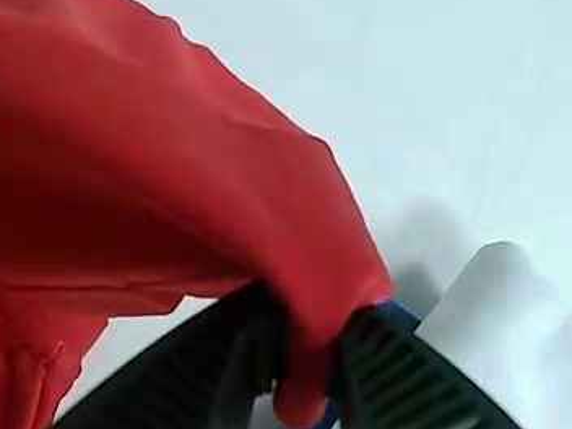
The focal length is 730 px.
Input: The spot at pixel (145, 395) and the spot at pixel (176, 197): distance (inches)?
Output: 1.8 in
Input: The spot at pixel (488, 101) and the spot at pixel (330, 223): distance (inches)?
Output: 6.3 in
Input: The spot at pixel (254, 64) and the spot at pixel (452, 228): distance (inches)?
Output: 3.6 in
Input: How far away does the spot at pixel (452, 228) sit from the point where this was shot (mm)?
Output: 265 mm
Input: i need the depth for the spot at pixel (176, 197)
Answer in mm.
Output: 141 mm
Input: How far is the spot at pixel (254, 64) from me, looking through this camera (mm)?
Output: 254 mm
